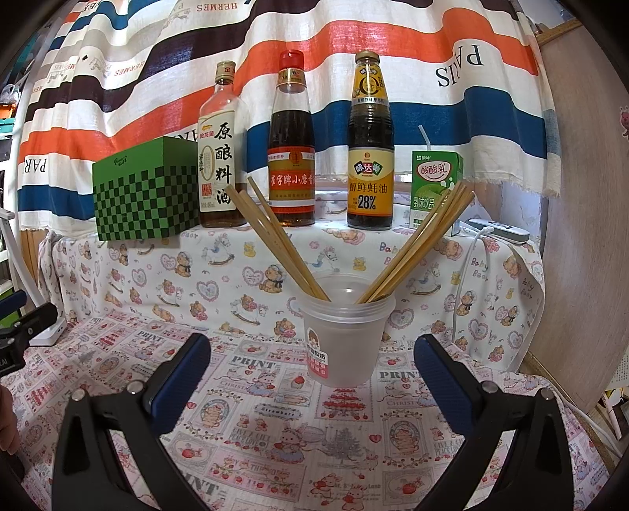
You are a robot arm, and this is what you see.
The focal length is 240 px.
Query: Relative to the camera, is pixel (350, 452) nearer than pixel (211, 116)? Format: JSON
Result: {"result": true}
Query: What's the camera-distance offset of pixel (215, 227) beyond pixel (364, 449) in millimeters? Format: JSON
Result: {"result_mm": 161}
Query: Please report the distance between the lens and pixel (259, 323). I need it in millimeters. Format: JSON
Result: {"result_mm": 318}
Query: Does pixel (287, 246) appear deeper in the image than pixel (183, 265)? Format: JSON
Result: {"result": false}
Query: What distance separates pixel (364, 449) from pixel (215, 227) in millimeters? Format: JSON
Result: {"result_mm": 315}
